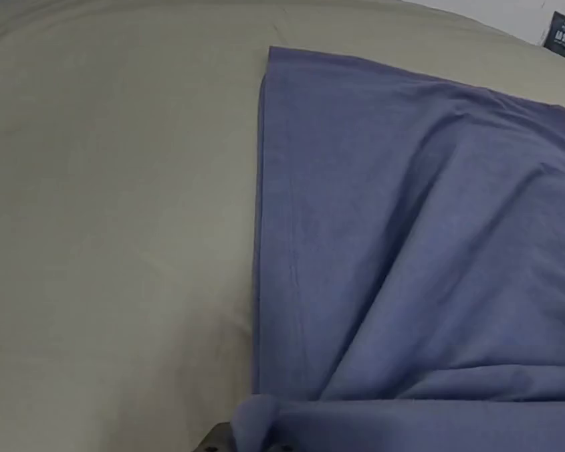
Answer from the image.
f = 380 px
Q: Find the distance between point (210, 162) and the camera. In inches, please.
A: 10.6 in.
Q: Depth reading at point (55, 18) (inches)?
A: 20.9 in.
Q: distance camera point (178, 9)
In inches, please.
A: 21.9 in.
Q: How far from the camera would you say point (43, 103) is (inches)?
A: 12.6 in.
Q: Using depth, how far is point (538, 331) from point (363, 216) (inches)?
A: 4.9 in.
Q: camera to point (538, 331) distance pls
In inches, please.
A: 6.9 in.
